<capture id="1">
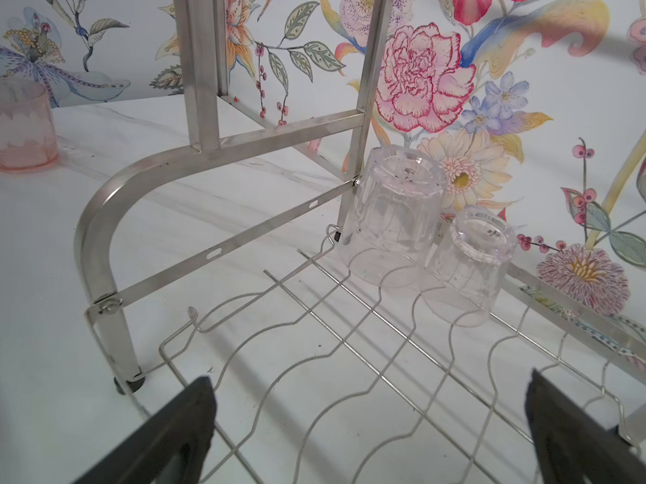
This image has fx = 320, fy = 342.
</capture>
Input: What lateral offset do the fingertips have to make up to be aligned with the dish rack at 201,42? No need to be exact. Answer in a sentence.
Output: With respect to the gripper tips, the lateral displacement of the dish rack at 201,42 is 8 centimeters left.
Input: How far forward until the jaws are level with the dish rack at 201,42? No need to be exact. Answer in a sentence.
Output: Along the gripper's pointing direction, the dish rack at 201,42 lies ahead of the fingertips by 11 centimeters.
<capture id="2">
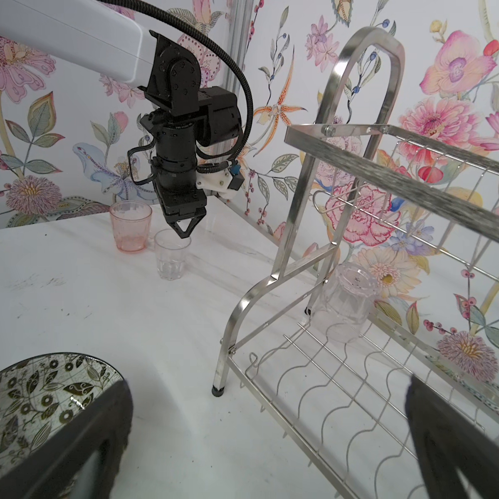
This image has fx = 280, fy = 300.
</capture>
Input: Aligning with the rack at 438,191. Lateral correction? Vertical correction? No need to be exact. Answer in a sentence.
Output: You point straight at the rack at 438,191 after moving 10 centimeters right and 4 centimeters up.
